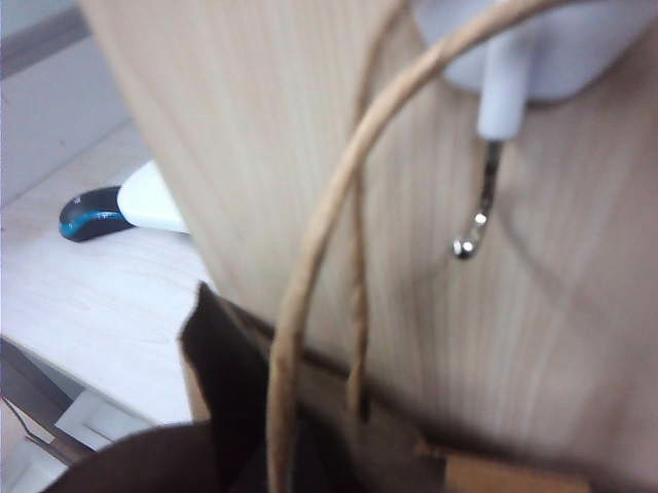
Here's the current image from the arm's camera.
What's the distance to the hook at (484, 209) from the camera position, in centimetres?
8.2 centimetres
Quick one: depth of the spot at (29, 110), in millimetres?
581 millimetres
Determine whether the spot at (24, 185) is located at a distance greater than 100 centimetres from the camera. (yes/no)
No
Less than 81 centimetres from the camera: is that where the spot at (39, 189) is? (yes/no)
Yes
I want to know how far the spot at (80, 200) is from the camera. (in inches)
19.6 inches
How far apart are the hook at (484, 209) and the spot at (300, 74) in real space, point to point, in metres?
0.040 metres
